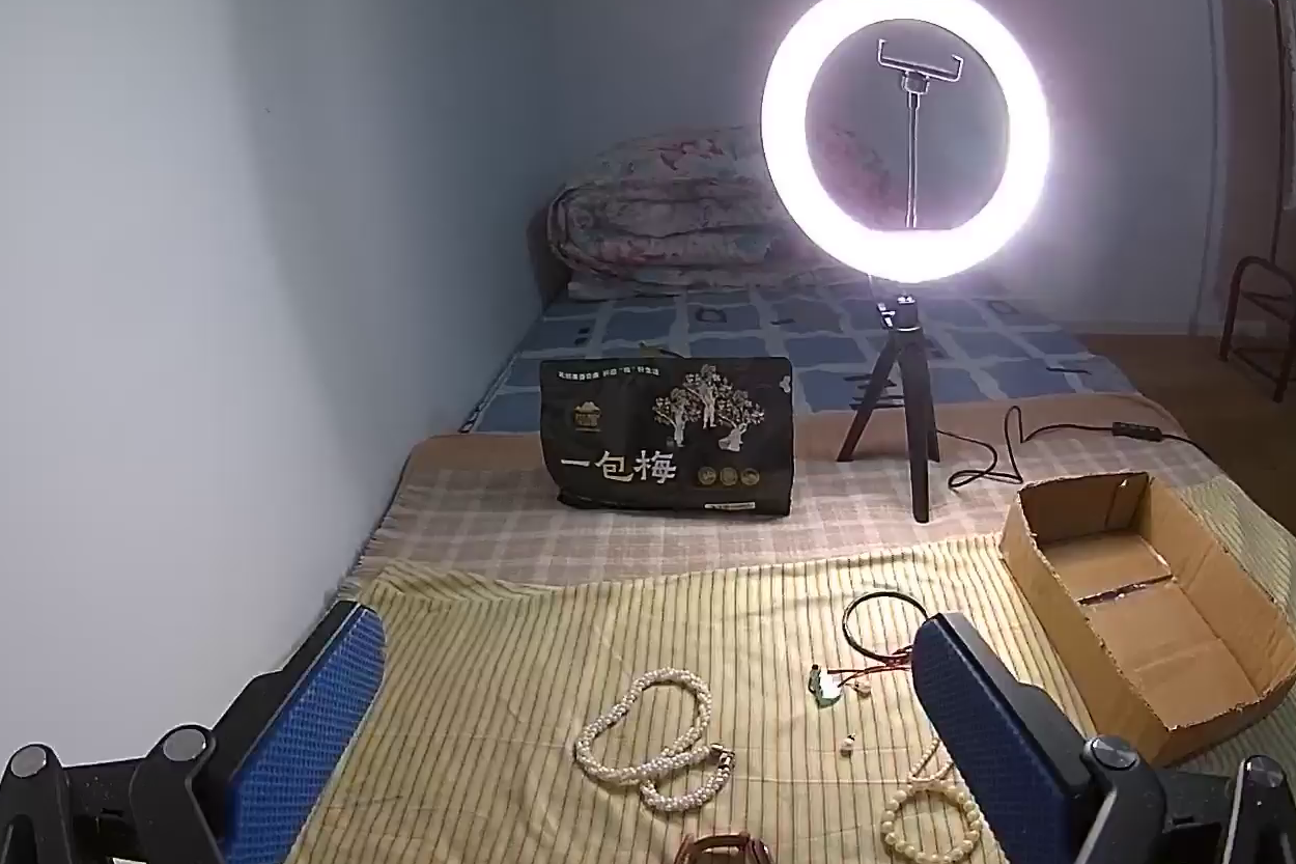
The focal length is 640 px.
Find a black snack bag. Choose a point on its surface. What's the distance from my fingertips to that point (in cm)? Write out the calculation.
Where the fingertips would meet: pixel (639, 596), depth ≈ 13.1 cm
Black snack bag: pixel (637, 433), depth ≈ 59.3 cm
Forward = object depth - fingertip depth = 59.3 - 13.1 = 46.2 cm
Right of the fingertips ≈ -0.3 cm
Down from the fingertips ≈ -3.1 cm
Straight-line distance = √(forward² + right² + down²) = √(46.2² + (-0.3)² + (-3.1)²) = 46.3 cm
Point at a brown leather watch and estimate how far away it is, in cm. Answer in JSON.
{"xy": [757, 858], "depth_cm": 28.3}
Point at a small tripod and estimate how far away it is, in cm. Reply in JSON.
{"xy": [907, 343], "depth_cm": 54.6}
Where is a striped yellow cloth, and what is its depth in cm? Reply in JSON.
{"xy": [458, 858], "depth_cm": 30.9}
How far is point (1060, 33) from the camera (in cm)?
132.5
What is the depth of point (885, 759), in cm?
34.2
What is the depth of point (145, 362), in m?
0.334
